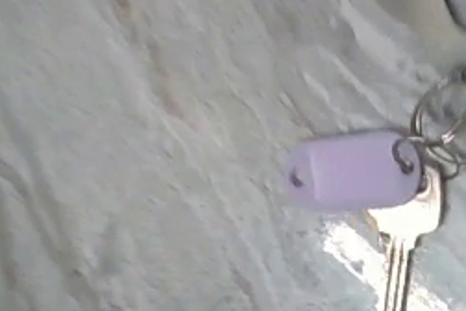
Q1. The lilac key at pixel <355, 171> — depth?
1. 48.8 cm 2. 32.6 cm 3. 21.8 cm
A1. 3.

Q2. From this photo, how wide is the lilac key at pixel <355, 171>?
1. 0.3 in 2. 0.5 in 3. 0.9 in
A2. 3.

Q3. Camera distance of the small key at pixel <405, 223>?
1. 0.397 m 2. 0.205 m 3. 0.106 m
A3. 2.

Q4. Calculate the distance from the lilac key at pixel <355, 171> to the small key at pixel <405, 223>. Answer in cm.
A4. 2.1 cm

